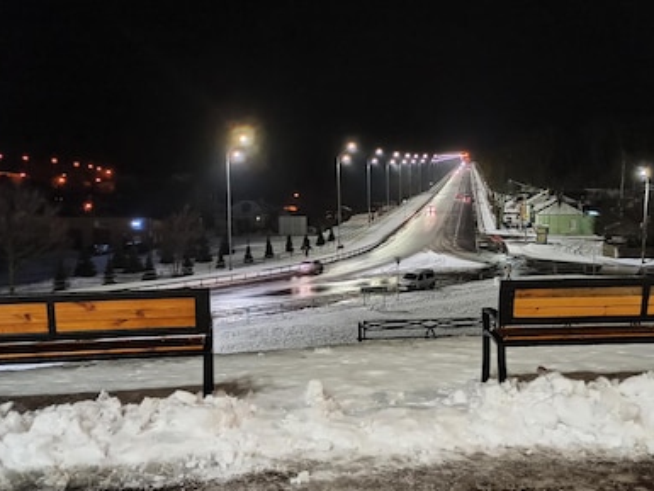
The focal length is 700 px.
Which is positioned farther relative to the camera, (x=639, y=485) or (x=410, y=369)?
(x=410, y=369)

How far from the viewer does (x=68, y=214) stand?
75.2m

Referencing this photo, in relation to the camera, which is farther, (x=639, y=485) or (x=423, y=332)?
(x=423, y=332)

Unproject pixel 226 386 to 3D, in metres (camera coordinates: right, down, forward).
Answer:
(-1.13, 1.59, 7.89)

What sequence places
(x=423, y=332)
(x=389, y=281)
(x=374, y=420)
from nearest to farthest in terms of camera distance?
(x=374, y=420) → (x=423, y=332) → (x=389, y=281)

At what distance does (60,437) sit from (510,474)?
3659mm

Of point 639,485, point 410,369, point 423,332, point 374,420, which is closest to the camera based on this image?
point 639,485

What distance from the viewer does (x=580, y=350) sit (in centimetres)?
980

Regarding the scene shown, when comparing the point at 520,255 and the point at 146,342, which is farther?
the point at 520,255

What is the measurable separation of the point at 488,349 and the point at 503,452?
1950mm

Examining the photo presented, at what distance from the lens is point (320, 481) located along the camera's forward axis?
205 inches

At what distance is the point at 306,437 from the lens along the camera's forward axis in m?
5.95

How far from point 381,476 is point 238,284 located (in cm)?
3686

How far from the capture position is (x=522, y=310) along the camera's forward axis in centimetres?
725

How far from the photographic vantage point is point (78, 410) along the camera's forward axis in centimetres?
628

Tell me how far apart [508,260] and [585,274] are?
9.23 m

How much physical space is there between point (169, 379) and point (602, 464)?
201 inches

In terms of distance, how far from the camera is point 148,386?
8.09 m

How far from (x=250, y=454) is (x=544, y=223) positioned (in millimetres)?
70795

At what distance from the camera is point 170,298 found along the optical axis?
713 cm

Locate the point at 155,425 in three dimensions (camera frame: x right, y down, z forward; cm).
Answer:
(-148, 156, 608)

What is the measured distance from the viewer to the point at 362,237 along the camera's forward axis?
67921 mm

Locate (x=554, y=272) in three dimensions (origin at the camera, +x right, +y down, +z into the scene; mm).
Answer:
(14402, 1721, 43512)
